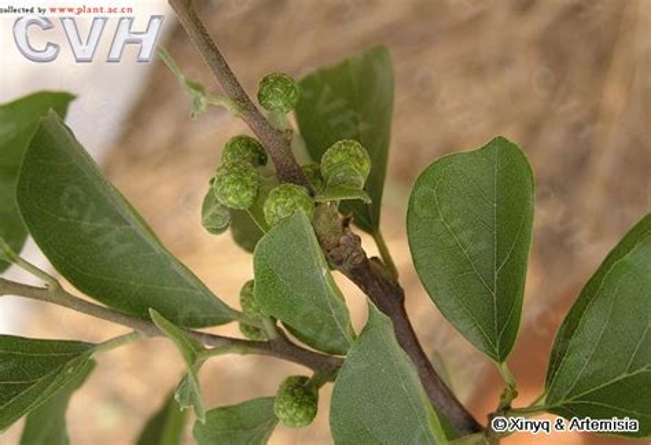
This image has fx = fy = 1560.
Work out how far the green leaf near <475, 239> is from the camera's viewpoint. Around 33.6 cm.
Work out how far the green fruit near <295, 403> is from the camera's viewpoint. Around 34.2 cm.
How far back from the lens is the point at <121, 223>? Around 35.5 cm.
